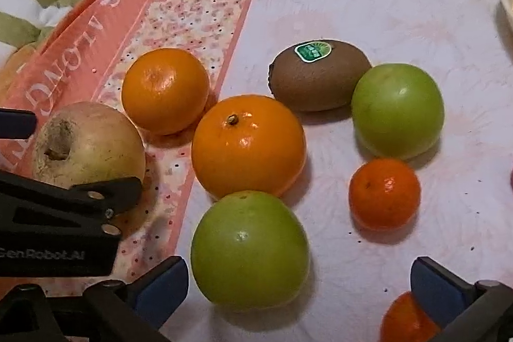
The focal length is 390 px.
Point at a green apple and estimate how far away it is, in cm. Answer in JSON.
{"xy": [249, 247], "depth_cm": 15.5}
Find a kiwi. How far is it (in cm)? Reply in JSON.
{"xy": [317, 75], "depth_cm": 21.7}
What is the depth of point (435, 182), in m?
0.211
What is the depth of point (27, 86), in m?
0.242
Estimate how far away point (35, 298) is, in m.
0.075
